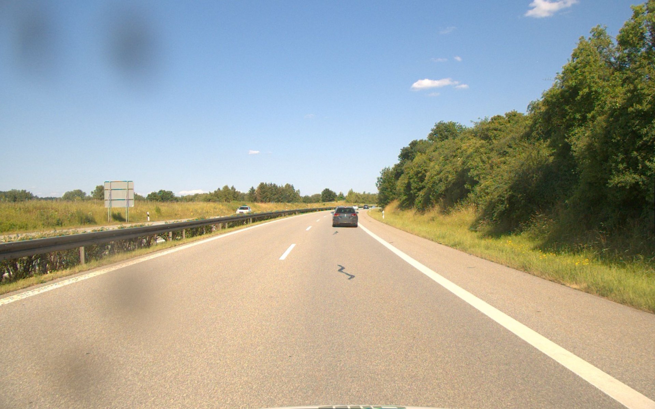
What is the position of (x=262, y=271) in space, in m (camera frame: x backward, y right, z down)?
(-12.59, -1.61, 1.54)

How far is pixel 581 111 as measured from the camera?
20015 mm

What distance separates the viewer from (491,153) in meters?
38.5

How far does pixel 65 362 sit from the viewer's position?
5308mm

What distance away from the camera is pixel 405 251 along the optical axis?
18.8 meters

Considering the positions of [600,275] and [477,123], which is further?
[477,123]

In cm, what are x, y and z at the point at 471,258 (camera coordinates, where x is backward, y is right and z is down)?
(-1647, 414, 163)

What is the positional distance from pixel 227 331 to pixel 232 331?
2.8 inches

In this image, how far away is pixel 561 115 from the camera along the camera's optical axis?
68.4 ft

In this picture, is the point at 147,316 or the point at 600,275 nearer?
the point at 147,316

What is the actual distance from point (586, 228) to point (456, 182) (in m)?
23.0

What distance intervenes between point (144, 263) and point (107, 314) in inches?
262

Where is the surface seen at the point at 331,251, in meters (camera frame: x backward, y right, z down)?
(-18.54, -0.05, 1.60)

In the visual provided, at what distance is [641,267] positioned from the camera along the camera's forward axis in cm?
1406

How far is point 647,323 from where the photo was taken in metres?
7.45

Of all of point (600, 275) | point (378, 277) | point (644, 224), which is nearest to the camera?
point (600, 275)

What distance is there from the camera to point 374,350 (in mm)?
5855

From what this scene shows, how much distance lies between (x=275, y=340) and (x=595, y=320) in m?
4.48

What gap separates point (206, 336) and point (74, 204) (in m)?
58.2

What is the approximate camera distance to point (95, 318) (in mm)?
7298

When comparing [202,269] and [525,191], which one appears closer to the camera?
[202,269]

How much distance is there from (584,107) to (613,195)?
472 cm

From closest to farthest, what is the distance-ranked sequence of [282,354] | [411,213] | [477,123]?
1. [282,354]
2. [477,123]
3. [411,213]
